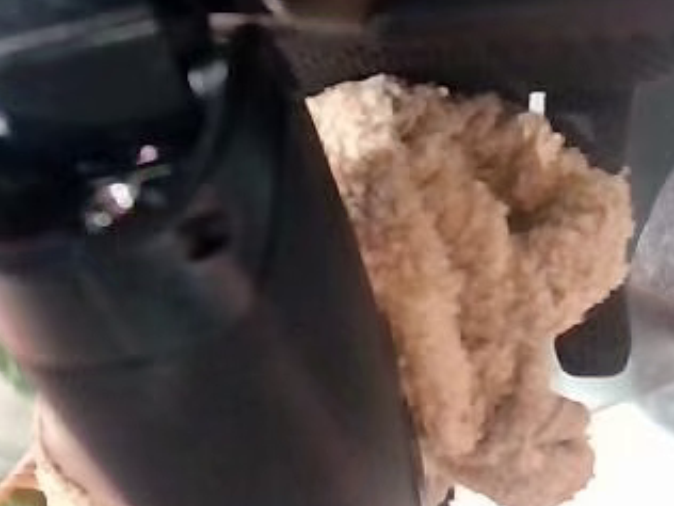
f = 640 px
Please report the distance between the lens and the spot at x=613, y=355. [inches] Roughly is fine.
6 inches
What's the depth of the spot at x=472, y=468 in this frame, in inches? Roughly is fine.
4 inches
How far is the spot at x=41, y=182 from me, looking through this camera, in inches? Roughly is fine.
3 inches
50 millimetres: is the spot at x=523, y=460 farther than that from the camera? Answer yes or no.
yes
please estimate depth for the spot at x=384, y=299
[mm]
93 millimetres
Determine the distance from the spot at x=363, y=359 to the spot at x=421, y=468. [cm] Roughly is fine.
3 centimetres
